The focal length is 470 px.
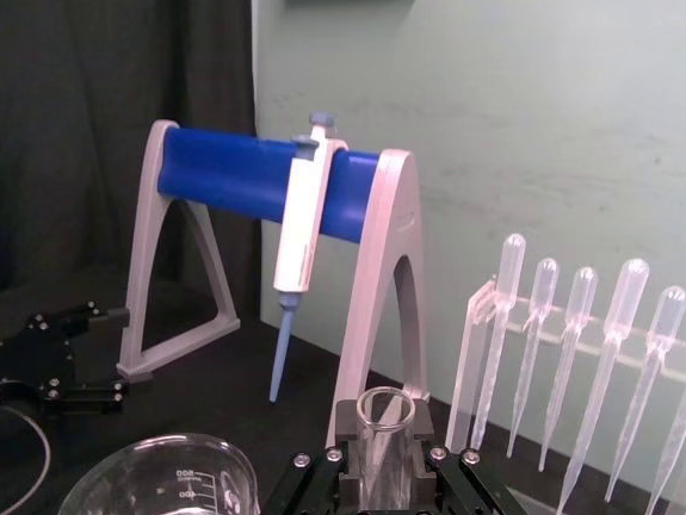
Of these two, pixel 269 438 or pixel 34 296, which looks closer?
pixel 269 438

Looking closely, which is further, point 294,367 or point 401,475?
point 294,367

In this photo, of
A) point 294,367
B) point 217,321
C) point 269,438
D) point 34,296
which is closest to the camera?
point 269,438

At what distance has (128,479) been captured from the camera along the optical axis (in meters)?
0.268

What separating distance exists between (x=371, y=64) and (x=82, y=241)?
22.67 inches

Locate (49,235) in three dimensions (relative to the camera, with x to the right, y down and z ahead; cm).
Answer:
(-48.0, -3.6, 76.7)

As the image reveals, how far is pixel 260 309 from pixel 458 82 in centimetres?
69.2

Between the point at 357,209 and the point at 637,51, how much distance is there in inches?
17.83

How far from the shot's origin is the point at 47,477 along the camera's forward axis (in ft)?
1.296

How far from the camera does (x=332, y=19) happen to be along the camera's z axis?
800mm

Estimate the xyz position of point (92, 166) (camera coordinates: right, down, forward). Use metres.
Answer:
(-0.415, -0.151, 0.777)

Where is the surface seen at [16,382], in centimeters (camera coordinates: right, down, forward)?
(-23.5, 9.0, 33.5)

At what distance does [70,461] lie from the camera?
1.352 feet

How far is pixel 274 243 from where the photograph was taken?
1.039 m

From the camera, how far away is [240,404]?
19.83 inches

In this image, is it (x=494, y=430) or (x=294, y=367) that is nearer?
(x=494, y=430)

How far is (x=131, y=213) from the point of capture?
2.792 feet

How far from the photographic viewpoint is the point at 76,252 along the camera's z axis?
807 mm

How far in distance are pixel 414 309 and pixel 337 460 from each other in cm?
30.1

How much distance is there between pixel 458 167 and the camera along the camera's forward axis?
0.741m

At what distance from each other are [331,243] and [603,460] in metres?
0.593

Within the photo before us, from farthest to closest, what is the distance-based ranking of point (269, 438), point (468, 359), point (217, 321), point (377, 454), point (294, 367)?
point (217, 321)
point (294, 367)
point (269, 438)
point (468, 359)
point (377, 454)

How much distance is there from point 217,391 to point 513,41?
0.596 m
